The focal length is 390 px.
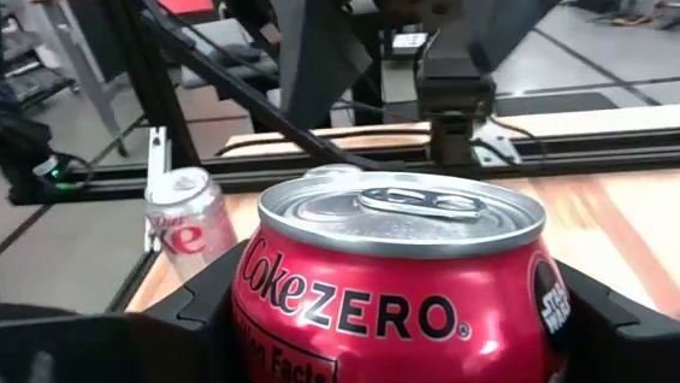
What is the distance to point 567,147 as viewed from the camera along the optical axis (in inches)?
20.66

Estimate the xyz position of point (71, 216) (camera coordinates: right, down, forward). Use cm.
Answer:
(-136.0, 12.5, 198.9)

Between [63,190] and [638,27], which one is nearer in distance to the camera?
[63,190]

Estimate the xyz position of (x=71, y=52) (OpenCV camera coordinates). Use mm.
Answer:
(-1517, -786, 2219)

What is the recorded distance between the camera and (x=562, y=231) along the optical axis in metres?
0.415

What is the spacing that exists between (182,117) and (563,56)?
11.069 ft

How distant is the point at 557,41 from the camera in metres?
3.339

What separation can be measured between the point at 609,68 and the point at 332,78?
3269mm

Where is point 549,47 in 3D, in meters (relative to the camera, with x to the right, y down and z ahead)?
(1.785, -1.225, 3.249)

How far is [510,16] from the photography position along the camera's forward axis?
0.392 feet

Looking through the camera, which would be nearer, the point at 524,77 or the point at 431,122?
the point at 431,122

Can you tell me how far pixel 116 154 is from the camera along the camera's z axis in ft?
8.001

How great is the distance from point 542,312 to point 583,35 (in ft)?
13.719

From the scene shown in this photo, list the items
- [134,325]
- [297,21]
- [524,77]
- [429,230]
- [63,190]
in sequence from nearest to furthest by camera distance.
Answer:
[134,325] < [429,230] < [297,21] < [63,190] < [524,77]

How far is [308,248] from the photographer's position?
6.9 centimetres

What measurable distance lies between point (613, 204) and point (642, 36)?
3737 mm

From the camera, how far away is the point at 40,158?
55.1 centimetres

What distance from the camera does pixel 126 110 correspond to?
9.403 feet

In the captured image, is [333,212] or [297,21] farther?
[297,21]

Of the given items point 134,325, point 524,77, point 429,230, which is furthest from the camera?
point 524,77

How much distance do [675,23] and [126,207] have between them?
451.9cm

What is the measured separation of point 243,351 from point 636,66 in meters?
3.443

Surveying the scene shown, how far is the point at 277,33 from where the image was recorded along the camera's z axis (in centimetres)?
21.1
